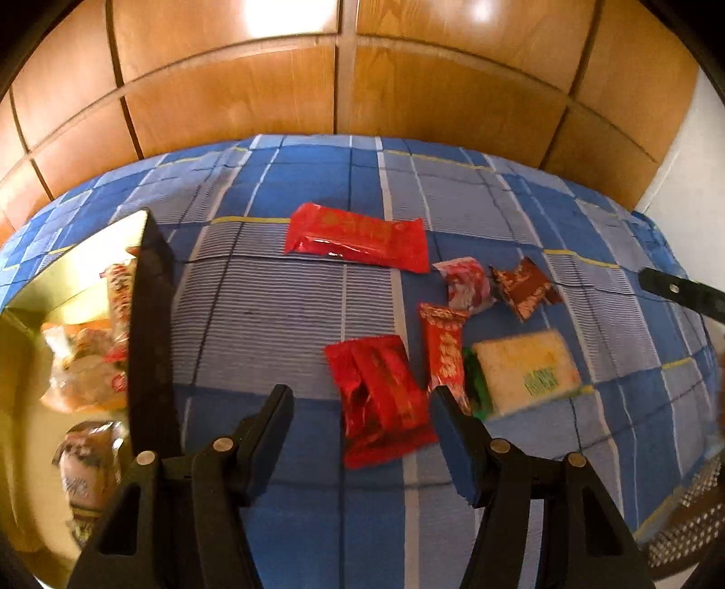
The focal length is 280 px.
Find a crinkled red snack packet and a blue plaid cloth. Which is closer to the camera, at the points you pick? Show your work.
Crinkled red snack packet: at (318, 229), depth ≈ 21.1 cm
Blue plaid cloth: at (255, 313), depth ≈ 18.3 cm
Comparison: 18.3 < 21.1
Answer: blue plaid cloth
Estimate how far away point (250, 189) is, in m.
0.258
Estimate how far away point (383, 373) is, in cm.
15.2
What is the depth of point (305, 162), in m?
0.292
